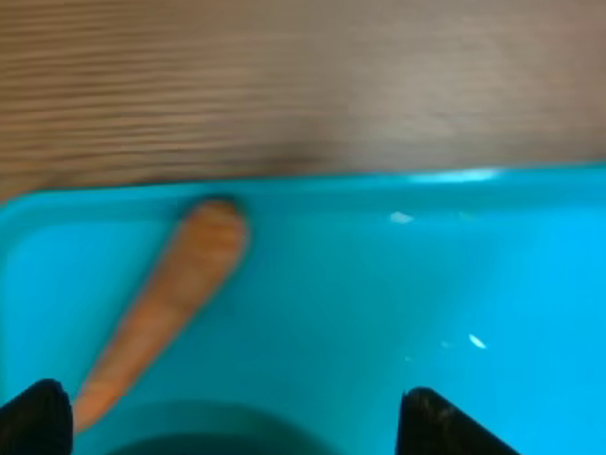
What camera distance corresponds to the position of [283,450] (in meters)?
0.247

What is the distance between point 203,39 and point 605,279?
0.184 meters

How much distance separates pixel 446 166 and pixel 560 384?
9.6 cm

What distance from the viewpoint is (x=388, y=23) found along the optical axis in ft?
0.760

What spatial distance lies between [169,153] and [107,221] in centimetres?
4.0

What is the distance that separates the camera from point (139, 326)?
0.227m

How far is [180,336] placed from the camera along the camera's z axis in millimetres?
245

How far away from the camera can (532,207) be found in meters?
0.234

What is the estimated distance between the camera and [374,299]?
240 millimetres

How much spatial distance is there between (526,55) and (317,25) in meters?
0.082

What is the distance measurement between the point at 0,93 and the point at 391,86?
170mm

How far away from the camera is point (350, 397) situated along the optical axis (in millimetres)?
244

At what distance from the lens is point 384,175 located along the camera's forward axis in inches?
9.26

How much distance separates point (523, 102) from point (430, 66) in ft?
0.124

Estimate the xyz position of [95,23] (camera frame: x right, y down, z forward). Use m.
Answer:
(-0.089, -0.088, 0.237)

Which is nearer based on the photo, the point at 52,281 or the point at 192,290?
the point at 192,290

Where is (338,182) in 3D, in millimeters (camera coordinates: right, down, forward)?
(13, -18, 228)

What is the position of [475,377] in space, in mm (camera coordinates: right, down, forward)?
(68, 59, 241)

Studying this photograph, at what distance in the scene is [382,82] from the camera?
0.234 metres
